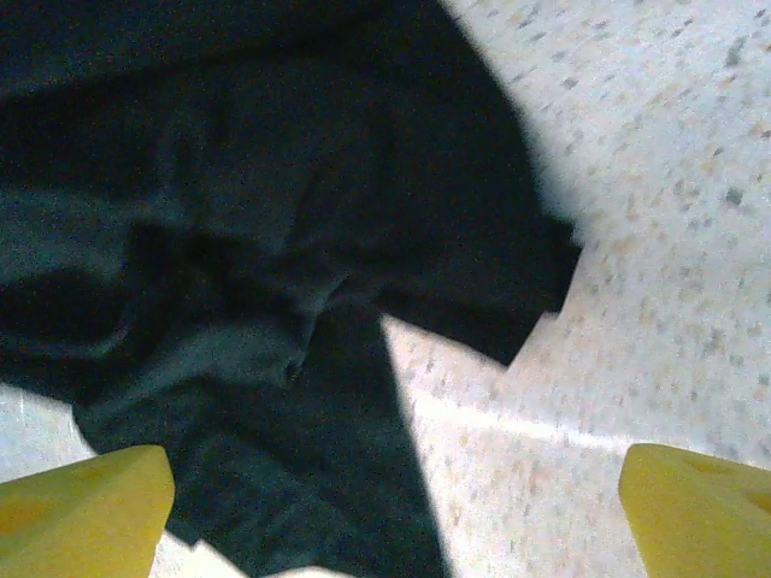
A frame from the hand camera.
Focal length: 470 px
what correction lines the end effector up with the black cloth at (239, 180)? horizontal and vertical
1) 1.8 in to the left, 1.6 in down
2) 1.8 in to the right, 1.6 in down
3) 1.8 in to the left, 1.6 in up
4) 1.8 in to the right, 1.6 in up
3) 1.8 in to the left, 1.6 in up
How far in the gripper's pointing direction does the black cloth lie beyond the fingertips?
1) 1.3 in
2) 0.6 in
3) 6.4 in
4) 2.9 in
4) 2.9 in
